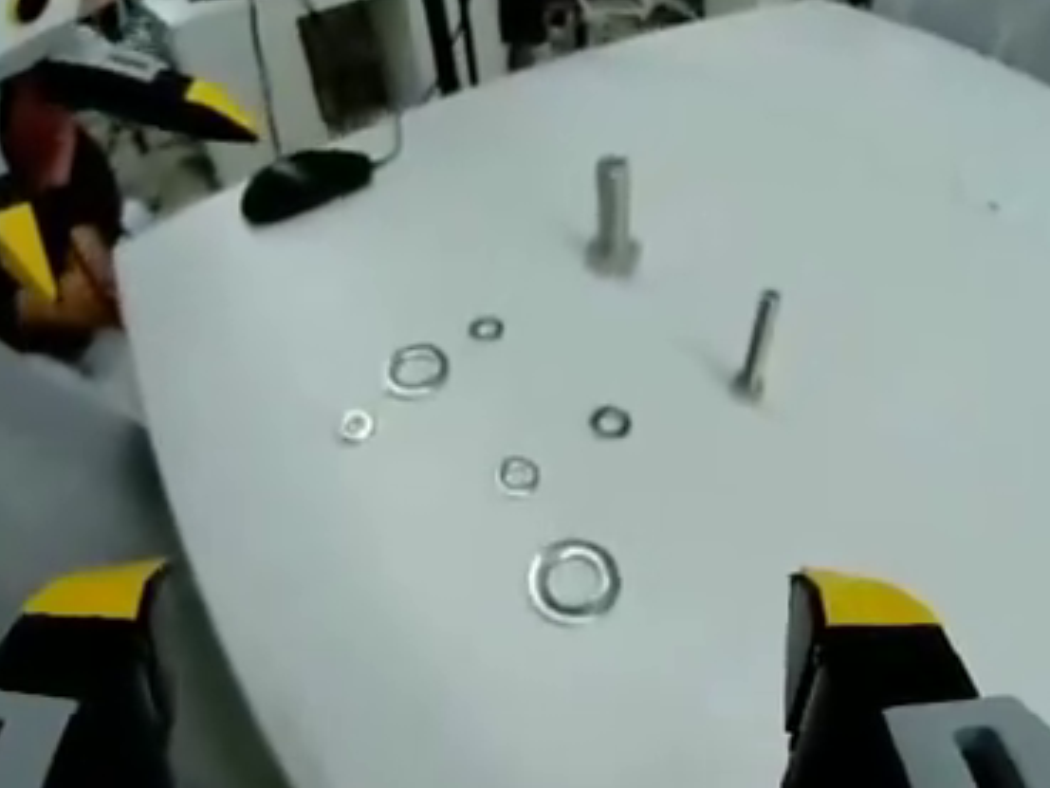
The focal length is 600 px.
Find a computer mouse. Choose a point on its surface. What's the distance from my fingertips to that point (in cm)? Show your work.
Where the fingertips would meet: pixel (472, 591), depth ≈ 12.5 cm
Computer mouse: pixel (308, 177), depth ≈ 45.4 cm
Ahead = object depth - fingertip depth = 45.4 - 12.5 = 32.9 cm
Right of the fingertips ≈ -11.8 cm
Down from the fingertips ≈ -17.0 cm
Straight-line distance = sqrt(ahead^2 + right^2 + down^2) = sqrt(32.9^2 + (-11.8)^2 + (-17.0)^2) = 38.9 cm
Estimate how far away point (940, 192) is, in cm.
36.1
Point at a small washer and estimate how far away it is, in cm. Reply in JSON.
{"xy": [576, 581], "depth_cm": 21.3}
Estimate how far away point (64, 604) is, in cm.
7.6
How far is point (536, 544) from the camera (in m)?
0.228
